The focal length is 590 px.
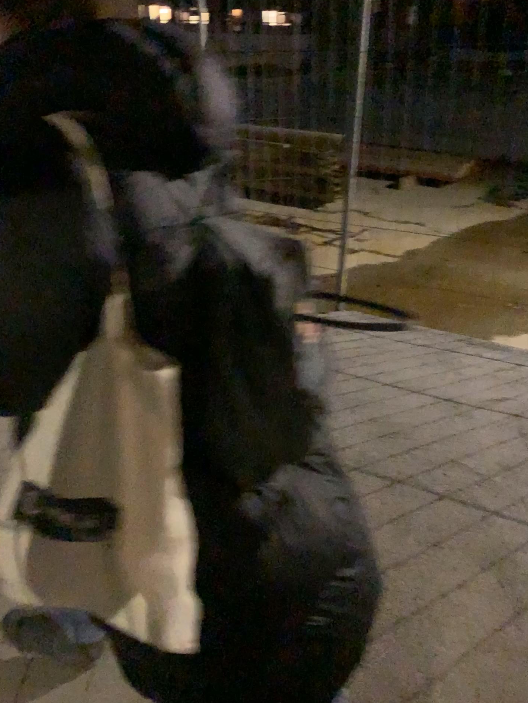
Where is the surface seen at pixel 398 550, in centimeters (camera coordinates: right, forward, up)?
(41, 181, -61)

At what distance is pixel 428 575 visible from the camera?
172 centimetres

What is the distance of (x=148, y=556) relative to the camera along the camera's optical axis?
735mm

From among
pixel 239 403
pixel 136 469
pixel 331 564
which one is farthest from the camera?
pixel 331 564

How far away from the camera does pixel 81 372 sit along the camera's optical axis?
0.72m

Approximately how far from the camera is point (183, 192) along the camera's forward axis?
2.47ft

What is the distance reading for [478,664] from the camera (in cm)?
147

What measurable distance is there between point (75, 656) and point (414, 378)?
184 cm

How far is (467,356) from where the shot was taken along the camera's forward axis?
2929 millimetres

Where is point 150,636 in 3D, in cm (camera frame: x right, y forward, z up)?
(-15, 80, -39)

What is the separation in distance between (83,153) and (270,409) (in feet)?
1.38

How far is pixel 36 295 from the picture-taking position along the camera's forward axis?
659 millimetres

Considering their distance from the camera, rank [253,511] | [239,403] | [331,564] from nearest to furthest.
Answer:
[239,403], [253,511], [331,564]

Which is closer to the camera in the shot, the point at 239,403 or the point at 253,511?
the point at 239,403

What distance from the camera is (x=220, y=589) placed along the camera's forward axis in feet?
2.91

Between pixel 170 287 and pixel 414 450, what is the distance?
1.73m

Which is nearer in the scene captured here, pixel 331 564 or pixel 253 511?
pixel 253 511

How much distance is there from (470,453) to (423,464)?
0.20m

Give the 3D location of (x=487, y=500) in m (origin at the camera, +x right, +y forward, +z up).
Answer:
(0.75, 2.00, -0.50)

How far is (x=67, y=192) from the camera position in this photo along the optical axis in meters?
0.65

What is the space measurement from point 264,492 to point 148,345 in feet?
1.07

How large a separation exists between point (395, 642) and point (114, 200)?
1.35 m
